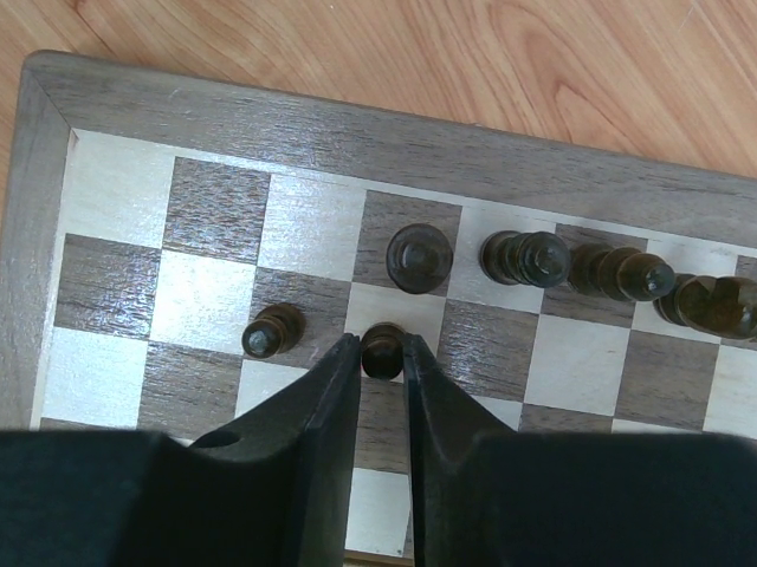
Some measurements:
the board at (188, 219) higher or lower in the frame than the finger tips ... higher
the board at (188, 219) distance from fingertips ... 7.4 centimetres
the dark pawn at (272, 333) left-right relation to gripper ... left
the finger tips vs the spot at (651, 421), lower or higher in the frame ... higher
